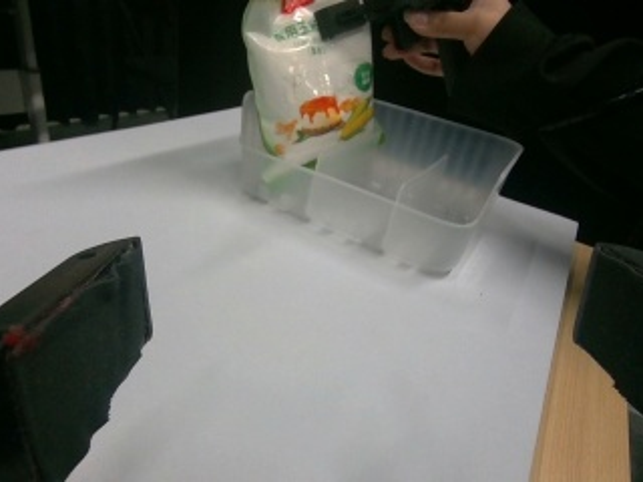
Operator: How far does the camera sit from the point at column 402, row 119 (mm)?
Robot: Approximately 444 millimeters.
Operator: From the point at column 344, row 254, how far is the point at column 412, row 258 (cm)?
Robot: Approximately 5.5 centimeters.
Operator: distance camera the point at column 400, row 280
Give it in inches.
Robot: Approximately 13.3 inches.
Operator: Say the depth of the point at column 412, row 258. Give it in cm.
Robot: Approximately 35.1 centimeters.
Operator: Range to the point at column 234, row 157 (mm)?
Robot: Approximately 501 millimeters.
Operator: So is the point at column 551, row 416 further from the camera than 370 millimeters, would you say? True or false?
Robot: False.
